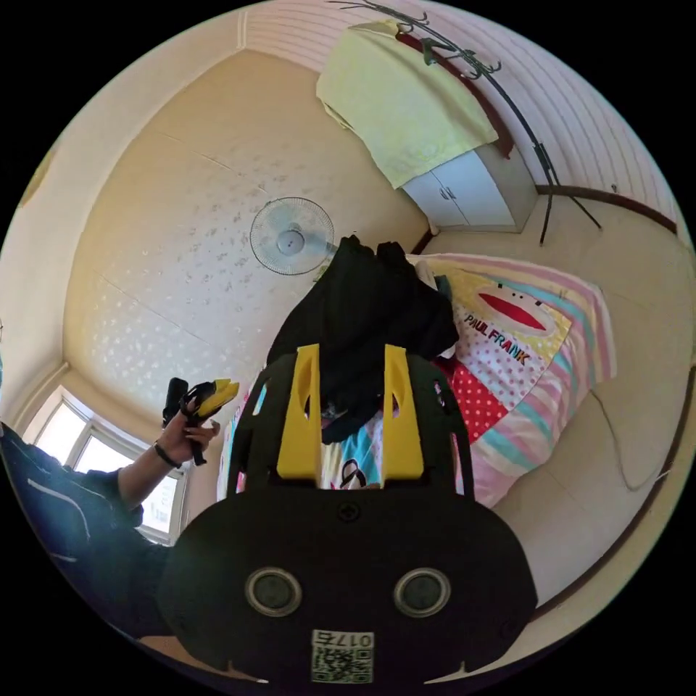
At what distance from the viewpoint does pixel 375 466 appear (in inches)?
15.02

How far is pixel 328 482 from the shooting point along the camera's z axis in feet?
1.513

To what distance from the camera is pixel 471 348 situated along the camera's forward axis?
1.165 ft

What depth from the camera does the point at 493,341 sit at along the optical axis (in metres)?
0.326

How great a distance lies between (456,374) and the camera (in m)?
0.361

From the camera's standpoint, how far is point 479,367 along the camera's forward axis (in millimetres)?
330
